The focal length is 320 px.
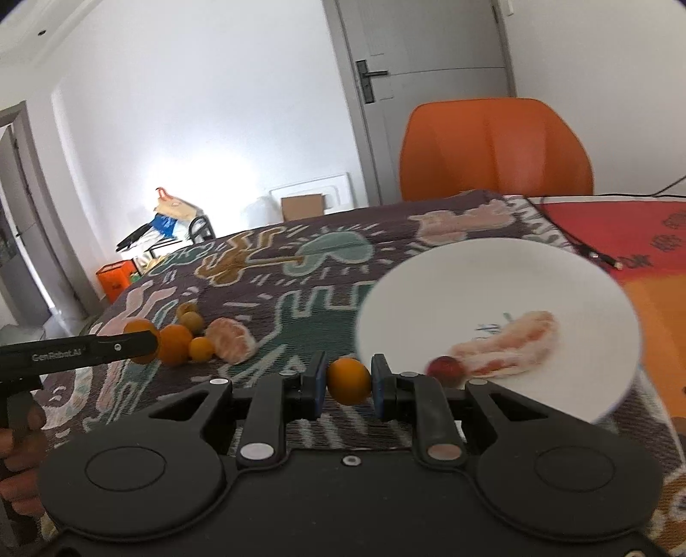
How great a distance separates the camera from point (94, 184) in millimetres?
1819

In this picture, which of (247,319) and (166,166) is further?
(166,166)

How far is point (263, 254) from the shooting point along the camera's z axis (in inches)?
17.55

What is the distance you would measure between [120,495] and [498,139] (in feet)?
2.752

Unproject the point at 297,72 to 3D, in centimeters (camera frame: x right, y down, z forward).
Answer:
(-28.3, -110.0, 139.5)

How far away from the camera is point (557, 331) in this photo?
0.677 feet

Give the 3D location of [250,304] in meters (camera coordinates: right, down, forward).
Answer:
(-0.114, 0.025, 0.345)

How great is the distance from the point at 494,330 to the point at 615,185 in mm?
966

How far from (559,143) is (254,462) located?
2.716ft

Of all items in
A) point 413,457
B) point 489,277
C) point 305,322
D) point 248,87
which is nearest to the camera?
point 413,457

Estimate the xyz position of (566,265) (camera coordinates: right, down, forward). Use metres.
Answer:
(0.185, -0.015, 0.232)

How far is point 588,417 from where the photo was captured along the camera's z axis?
12.0cm

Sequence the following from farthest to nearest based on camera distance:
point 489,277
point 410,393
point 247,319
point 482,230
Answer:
point 482,230, point 247,319, point 489,277, point 410,393

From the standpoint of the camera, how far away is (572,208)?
0.395m

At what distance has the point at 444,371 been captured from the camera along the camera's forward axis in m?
0.190

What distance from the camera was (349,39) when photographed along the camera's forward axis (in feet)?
4.181

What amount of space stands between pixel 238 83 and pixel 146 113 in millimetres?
702

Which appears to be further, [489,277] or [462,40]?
[462,40]

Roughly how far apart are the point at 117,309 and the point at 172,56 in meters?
1.803

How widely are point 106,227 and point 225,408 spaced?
2813 millimetres

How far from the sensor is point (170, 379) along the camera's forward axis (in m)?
0.267

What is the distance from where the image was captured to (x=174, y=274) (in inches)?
18.86

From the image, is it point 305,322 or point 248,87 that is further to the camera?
point 248,87
